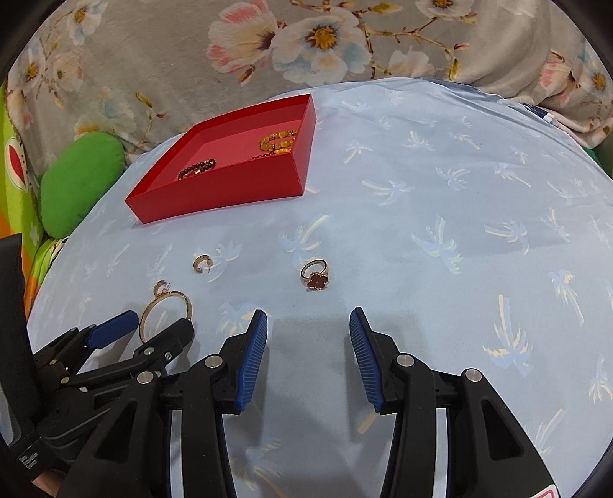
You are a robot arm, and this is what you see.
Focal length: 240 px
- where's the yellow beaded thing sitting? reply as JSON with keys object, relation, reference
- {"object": "yellow beaded thing", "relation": "in", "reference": "red box"}
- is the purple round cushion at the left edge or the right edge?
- The round cushion is green, not purple, and it's at the left edge.
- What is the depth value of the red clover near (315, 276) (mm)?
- 167 millimetres
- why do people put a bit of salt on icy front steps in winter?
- Salt lowers the freezing point of water, so the ice melts and the steps get less slippery.
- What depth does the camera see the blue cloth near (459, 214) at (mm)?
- 174 millimetres
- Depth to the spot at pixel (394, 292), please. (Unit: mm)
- 146 millimetres
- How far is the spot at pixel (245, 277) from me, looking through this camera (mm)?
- 180 millimetres
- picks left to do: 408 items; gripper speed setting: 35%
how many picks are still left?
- 408 items
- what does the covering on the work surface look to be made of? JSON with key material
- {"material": "fabric"}
